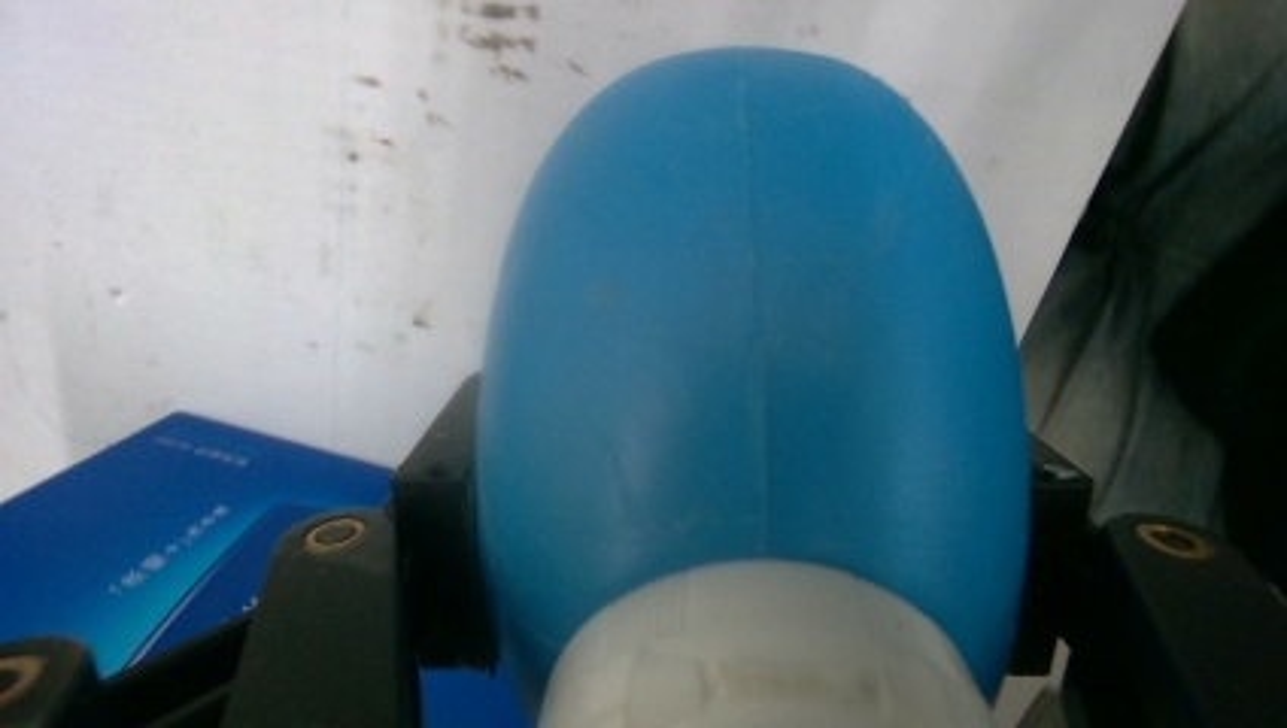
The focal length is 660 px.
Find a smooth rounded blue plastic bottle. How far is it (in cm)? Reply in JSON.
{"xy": [754, 365], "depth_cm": 7.0}
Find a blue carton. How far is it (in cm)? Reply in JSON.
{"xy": [141, 535], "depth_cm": 26.0}
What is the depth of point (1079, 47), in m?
0.233
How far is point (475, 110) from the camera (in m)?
0.265
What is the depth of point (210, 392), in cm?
33.4
